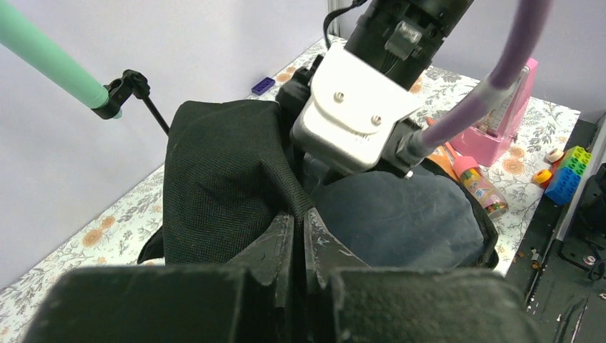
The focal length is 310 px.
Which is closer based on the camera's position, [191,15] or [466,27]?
[191,15]

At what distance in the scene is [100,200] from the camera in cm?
64.8

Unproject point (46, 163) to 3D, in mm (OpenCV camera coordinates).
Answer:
(-453, -19, 534)

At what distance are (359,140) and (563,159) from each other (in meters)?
0.636

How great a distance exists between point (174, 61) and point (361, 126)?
61.3 centimetres

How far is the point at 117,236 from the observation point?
2.049 feet

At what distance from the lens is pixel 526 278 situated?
1.631ft

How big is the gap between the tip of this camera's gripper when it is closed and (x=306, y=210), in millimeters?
19

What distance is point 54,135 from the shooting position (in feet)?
1.711

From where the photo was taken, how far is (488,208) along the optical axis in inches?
20.70

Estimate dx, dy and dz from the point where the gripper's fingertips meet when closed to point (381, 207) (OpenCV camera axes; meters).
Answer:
(0.084, 0.016, 0.174)

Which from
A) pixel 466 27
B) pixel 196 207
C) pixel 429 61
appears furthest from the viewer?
pixel 466 27

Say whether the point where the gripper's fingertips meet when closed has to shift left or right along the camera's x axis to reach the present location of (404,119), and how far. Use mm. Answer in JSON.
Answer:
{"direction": "right", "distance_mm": 49}

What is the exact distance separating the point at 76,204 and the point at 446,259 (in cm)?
67.5

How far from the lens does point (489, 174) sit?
609 mm

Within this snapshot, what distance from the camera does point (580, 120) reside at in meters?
0.685

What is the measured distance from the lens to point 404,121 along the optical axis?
146 mm

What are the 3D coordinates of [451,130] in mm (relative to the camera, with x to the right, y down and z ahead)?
(51, -16, 107)

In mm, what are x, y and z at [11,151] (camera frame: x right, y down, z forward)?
(-468, -37, 485)

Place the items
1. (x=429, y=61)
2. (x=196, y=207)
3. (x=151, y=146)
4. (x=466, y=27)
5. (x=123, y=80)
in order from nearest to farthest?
(x=196, y=207)
(x=429, y=61)
(x=123, y=80)
(x=151, y=146)
(x=466, y=27)

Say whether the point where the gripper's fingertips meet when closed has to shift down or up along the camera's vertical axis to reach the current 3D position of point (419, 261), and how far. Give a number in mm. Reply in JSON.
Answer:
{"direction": "down", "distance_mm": 63}

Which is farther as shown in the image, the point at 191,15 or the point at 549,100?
the point at 549,100

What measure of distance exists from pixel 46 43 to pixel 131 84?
0.106 m

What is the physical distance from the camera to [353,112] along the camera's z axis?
0.446 ft

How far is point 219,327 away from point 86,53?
62.6 centimetres

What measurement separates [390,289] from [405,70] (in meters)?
0.191
